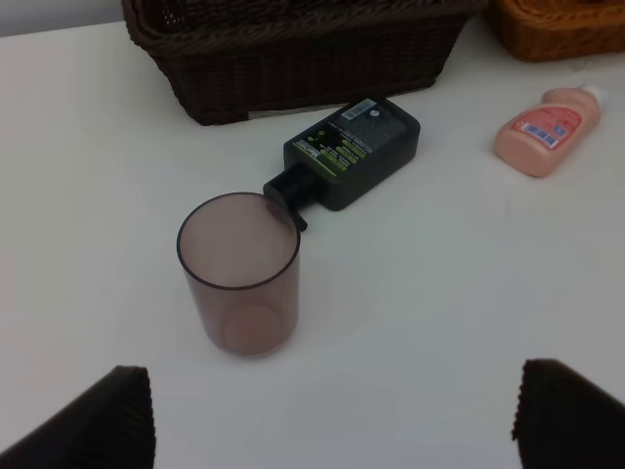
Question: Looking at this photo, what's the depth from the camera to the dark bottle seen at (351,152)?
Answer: Somewhere near 0.46 m.

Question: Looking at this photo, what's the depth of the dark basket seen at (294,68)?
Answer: Somewhere near 0.50 m.

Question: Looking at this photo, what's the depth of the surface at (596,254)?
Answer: Somewhere near 0.45 m.

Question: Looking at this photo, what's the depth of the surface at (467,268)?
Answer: Somewhere near 0.44 m.

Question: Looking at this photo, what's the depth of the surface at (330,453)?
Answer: Somewhere near 0.35 m.

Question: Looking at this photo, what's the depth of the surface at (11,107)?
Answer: Somewhere near 0.55 m.

